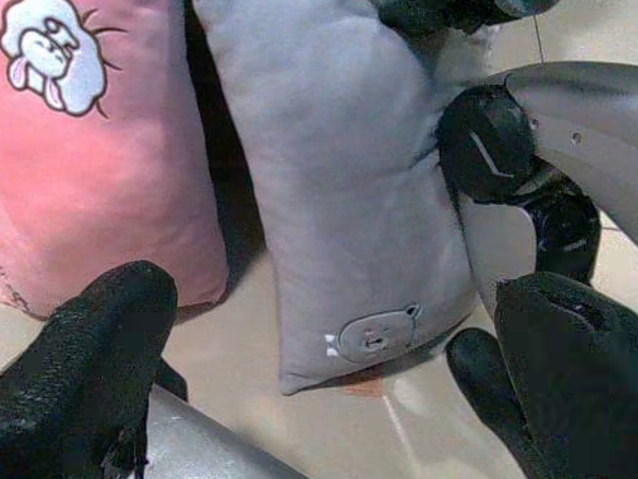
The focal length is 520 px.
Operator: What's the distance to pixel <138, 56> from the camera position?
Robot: ~37.0 cm
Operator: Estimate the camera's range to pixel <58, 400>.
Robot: ~5.9 cm
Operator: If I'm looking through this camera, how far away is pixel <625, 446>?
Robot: ~7.0 cm
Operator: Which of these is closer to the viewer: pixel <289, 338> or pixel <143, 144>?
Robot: pixel <143, 144>
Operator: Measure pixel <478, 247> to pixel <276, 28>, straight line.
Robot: ~25.7 cm
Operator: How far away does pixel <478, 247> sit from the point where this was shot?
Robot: ~47.1 cm
